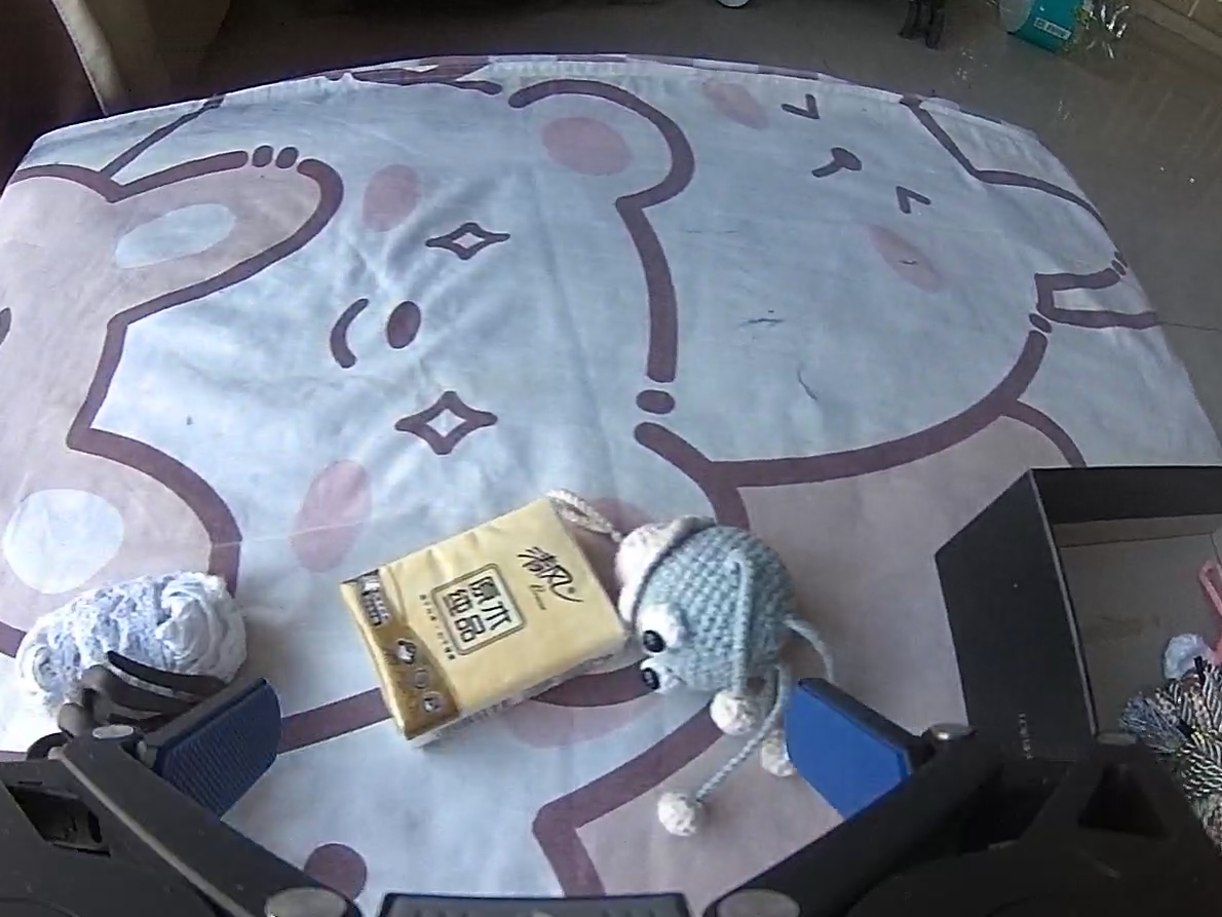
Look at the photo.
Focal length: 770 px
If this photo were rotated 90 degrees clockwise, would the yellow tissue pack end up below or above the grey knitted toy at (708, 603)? Above
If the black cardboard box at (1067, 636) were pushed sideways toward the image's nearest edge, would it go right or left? Right
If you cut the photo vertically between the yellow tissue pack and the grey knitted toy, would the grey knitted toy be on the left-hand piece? No
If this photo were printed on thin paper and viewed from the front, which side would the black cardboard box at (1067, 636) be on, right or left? Right
